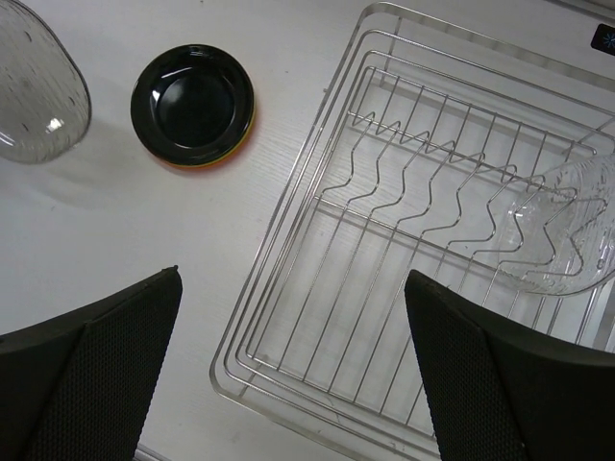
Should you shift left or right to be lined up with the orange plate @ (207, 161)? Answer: left
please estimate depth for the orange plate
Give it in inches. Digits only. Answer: 17.5
